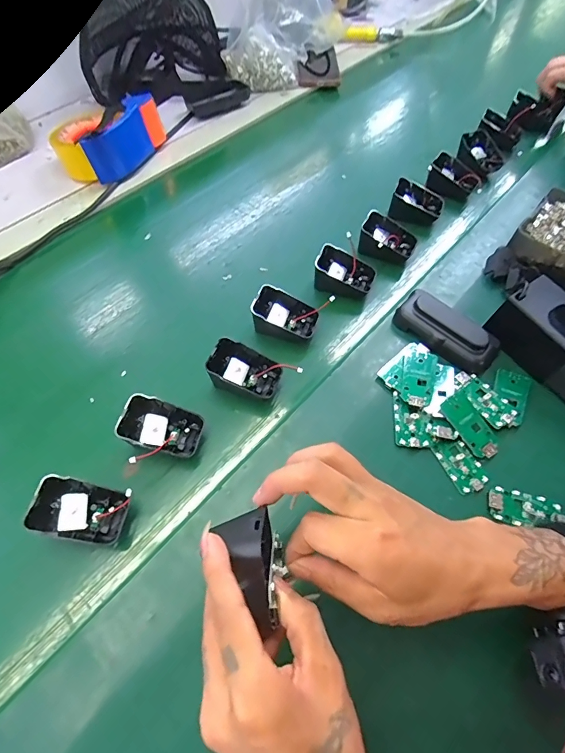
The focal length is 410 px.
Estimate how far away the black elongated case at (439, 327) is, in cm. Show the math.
Endpoints: (402, 303), (492, 363)
True size ≈ 11.3 cm
Size in pixels = √((492 - 402)² + (363 - 303)²) = 108 px
Distance = focal length × true size / size in pixels = 410 × 11.3 / 108 = 42.9 cm
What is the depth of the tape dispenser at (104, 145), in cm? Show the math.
Endpoints: (62, 165), (161, 121)
True size ≈ 15.7 cm
Size in pixels = √((161 - 62)² + (165 - 121)²) = 108 px
Distance = focal length × true size / size in pixels = 410 × 15.7 / 108 = 59.6 cm
